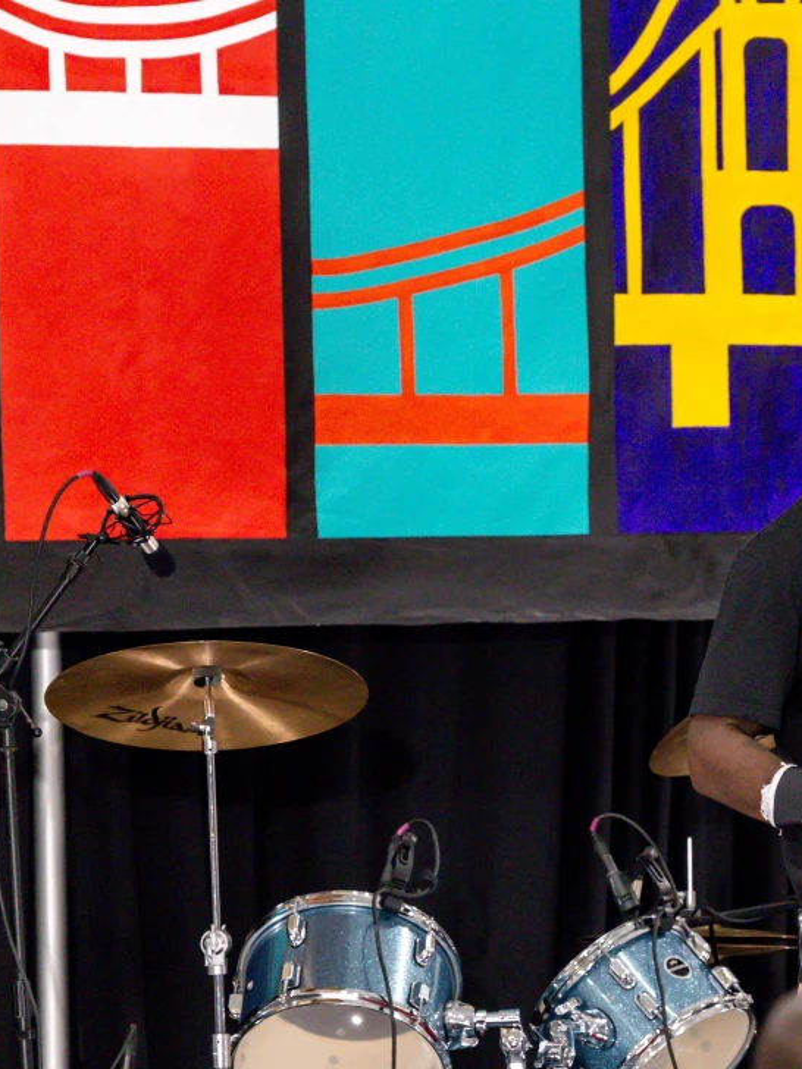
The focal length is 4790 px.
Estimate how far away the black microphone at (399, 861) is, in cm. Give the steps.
Edge pixels: (409, 820), (402, 900)
Real size across the view ≈ 15.3 cm
Size in the image = √((409 − 402)² + (900 − 820)²) = 80 px
Depth = focal length × real size ÷ size in the image = 4790 × 15.3 ÷ 80 = 916.1 cm
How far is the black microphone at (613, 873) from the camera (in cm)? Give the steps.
Edge pixels: (605, 813), (627, 915)
Real size across the view ≈ 19.8 cm
Size in the image = √((627 − 605)² + (915 − 813)²) = 104 px
Depth = focal length × real size ÷ size in the image = 4790 × 19.8 ÷ 104 = 911.9 cm
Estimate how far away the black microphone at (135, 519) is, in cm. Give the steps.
Edge pixels: (97, 470), (170, 576)
Real size across the view ≈ 23.9 cm
Size in the image = √((170 − 97)² + (576 − 470)²) = 129 px
Depth = focal length × real size ÷ size in the image = 4790 × 23.9 ÷ 129 = 887.4 cm
